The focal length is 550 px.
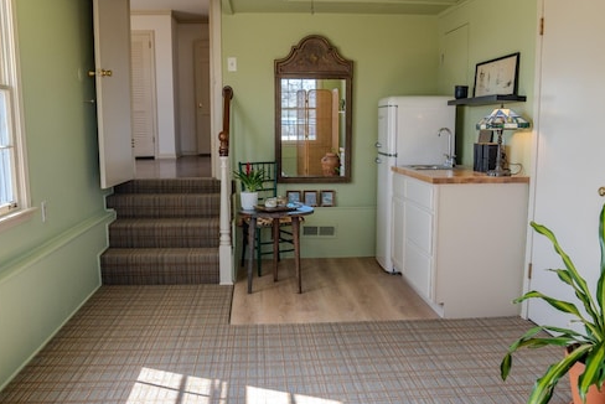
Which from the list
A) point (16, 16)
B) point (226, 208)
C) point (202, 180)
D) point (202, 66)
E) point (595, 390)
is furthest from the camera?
point (202, 66)

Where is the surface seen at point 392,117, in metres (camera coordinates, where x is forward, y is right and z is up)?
(4.51, 0.73, 0.69)

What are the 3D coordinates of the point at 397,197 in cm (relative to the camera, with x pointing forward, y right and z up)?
(446, 77, 3)

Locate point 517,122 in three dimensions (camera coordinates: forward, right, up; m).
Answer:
(3.37, 1.31, 0.49)

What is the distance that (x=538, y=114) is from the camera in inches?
133

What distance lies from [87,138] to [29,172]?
109 cm

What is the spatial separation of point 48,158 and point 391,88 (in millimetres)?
3075

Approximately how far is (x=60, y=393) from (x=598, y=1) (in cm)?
329

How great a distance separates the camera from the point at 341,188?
17.2 ft

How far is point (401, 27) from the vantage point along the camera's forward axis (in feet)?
16.8

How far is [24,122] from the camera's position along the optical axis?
3.08 m

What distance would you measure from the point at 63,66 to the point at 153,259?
1.56 meters

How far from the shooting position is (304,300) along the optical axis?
398 cm

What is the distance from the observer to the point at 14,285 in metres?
2.80

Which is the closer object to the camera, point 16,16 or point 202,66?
point 16,16

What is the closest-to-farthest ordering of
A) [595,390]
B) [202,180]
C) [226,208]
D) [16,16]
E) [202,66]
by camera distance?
[595,390]
[16,16]
[226,208]
[202,180]
[202,66]

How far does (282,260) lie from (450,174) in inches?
79.4

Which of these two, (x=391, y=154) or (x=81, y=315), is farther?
(x=391, y=154)

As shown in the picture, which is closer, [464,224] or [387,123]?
[464,224]

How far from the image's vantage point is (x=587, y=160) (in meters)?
2.91

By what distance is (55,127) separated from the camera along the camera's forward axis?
140 inches

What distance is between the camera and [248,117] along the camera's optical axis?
5085 millimetres

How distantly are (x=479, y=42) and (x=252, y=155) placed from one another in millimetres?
2176
